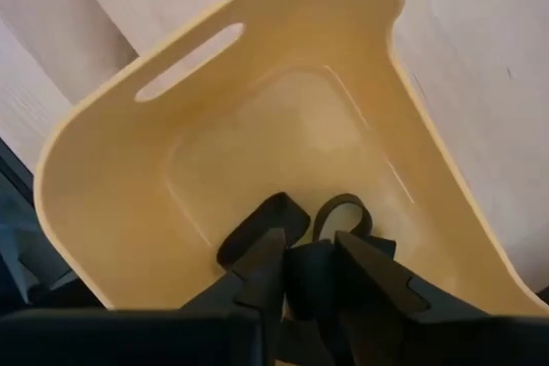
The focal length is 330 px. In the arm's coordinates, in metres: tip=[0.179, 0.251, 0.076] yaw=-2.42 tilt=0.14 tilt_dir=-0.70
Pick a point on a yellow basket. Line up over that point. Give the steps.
Yellow basket: at (294, 117)
Going straight down, the gripper lands at: (313, 240)
Error right in the image ≈ -0.005 m
Error up in the image ≈ 0.038 m
Image right, in the arm's axes = (cos(yaw), sin(yaw)) = (cos(-2.42), sin(-2.42)) = (-0.751, -0.661)
Image up, in the arm's axes = (-sin(yaw), cos(yaw)) = (0.661, -0.751)
Move = error right × image right + error up × image up = -0.005 × (-0.751, -0.661) + 0.038 × (0.661, -0.751) = (0.029, -0.025) m
New position = tip + move = (0.179, 0.251) + (0.029, -0.025) = (0.208, 0.226) m
Length of the move = √(0.029² + (-0.025)²) = 0.038 m
Already lined up (within 0.02 m)? 0.038 ≥ 0.02, so no
